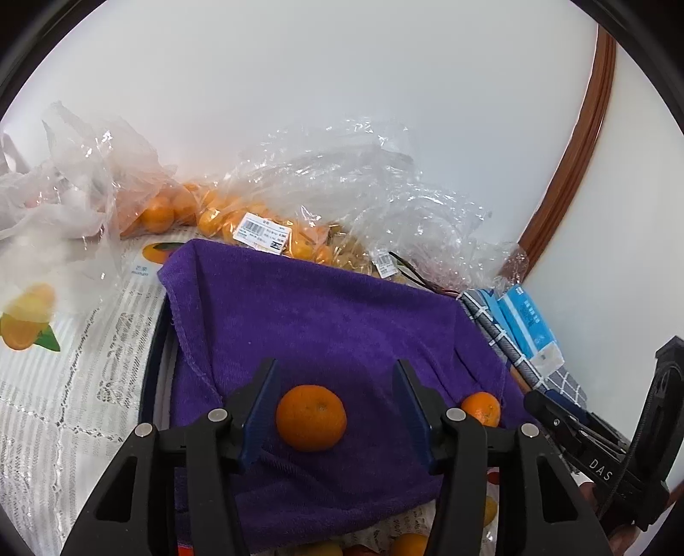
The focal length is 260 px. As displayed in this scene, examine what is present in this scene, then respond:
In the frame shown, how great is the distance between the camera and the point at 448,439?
2.62 inches

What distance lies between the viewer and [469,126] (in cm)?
35.3

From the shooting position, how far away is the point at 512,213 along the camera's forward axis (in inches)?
20.16

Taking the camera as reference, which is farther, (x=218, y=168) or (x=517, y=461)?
(x=218, y=168)

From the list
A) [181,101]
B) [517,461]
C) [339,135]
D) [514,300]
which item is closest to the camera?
[517,461]

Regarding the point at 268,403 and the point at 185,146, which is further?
the point at 185,146

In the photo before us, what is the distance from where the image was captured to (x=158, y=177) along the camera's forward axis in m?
0.20

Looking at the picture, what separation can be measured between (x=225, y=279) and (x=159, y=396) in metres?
0.11

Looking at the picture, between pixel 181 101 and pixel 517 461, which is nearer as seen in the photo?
pixel 517 461

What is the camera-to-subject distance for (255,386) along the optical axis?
91 millimetres

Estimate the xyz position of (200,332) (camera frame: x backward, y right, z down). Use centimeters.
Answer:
(-15.0, -8.7, 2.3)

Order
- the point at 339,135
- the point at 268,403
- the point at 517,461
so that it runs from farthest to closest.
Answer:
the point at 339,135, the point at 268,403, the point at 517,461

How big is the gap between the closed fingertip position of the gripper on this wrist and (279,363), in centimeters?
6.5

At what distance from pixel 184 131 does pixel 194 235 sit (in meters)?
0.15

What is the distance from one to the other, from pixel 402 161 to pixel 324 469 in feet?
1.34

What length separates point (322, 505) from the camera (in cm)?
10.5

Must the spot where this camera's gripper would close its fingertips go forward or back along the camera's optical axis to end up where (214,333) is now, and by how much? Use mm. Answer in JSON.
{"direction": "forward", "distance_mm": 40}

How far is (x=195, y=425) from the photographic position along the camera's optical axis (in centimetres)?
6.6

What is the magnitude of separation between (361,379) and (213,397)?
0.377ft

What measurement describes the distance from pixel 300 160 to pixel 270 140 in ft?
0.17

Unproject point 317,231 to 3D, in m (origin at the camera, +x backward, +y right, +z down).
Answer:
(-0.307, -0.024, -0.078)

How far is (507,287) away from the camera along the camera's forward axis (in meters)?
0.44

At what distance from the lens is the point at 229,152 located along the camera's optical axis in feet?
0.94

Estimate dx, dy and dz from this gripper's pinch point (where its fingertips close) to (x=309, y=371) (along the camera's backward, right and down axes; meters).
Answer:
(-0.055, -0.020, 0.020)

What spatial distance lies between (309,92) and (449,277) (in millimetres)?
353

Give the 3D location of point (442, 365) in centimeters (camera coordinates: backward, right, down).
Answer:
(-25.3, 10.9, 7.2)

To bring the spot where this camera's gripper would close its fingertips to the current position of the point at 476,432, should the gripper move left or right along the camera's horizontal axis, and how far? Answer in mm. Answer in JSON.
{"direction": "right", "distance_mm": 42}
